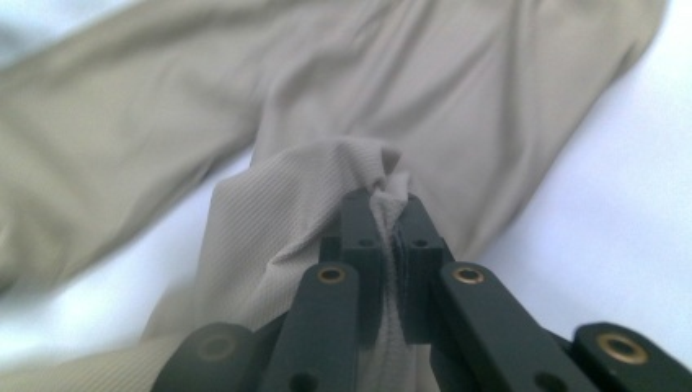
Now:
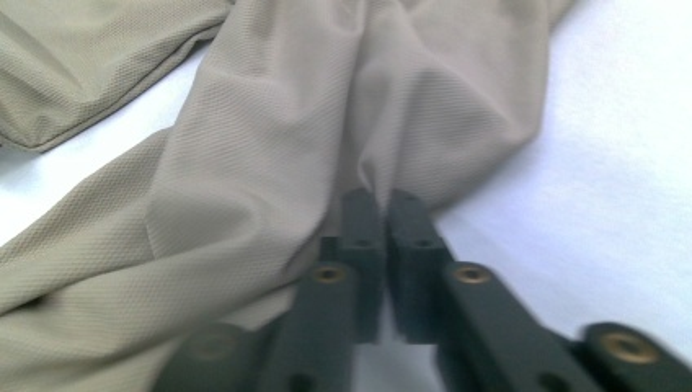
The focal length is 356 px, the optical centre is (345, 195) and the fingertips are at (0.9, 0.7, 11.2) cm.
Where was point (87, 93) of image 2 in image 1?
[109, 221]
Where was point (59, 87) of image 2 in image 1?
[83, 219]
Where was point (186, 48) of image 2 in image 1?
[205, 169]
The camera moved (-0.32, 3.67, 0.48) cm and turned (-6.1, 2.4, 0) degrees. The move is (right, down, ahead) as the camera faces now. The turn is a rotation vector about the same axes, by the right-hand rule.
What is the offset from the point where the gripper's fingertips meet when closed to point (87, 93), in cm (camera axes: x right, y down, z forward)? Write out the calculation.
Match in image 1: (109, 221)
Lens distortion: small
With the camera's turn undone = (109, 221) rotated by (6.1, -2.4, 0) degrees = (87, 183)
Shift in y = 183 - 93 = 90 px
Pixels from centre = 183 - 195 = -12 px
Depth = (focal length * move down - pixels from centre * move ahead) / shift = (356 * 3.67 - (-12) * 0.48) / 90 = (1306.52 - (-5.76)) / 90 = 1312.28 / 90 = 14.6 cm
Right of the camera = (x - centre x) * depth / focal length = (87 - 345) * 14.6 / 356 = -10.6 cm
Down from the camera = (y - centre y) * depth / focal length = (93 - 195) * 14.6 / 356 = -4.2 cm
Offset = (right, down, depth) - fingertips = (-10.6, -4.2, 14.6) - (0.9, 0.7, 11.2) = (-11.5, -4.9, 3.4) cm
Is that point where the fingertips would close? no
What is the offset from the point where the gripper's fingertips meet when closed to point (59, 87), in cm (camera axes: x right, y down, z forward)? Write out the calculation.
Match in image 1: (83, 219)
Lens distortion: small
With the camera's turn undone = (83, 219) rotated by (6.1, -2.4, 0) degrees = (60, 181)
Shift in y = 181 - 87 = 94 px
Pixels from centre = 181 - 195 = -14 px
Depth = (focal length * move down - pixels from centre * move ahead) / shift = (356 * 3.67 - (-14) * 0.48) / 94 = (1306.52 - (-6.72)) / 94 = 1313.24 / 94 = 14.0 cm
Right of the camera ≈ -11.4 cm
Down from the camera ≈ -4.3 cm
Offset = (right, down, depth) - fingertips = (-11.4, -4.3, 14.0) - (0.9, 0.7, 11.2) = (-12.3, -5.0, 2.8) cm
Is that point where the fingertips would close? no
